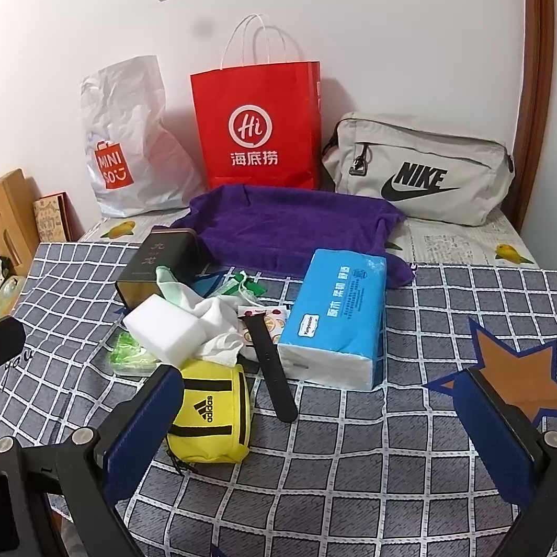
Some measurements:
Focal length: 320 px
**How far back from the lens is the yellow pouch? Give it in m. Just the number.**
0.249

**For a two-finger grasp, how wide is the blue tissue pack? Give it in m. Just the number.**
0.088

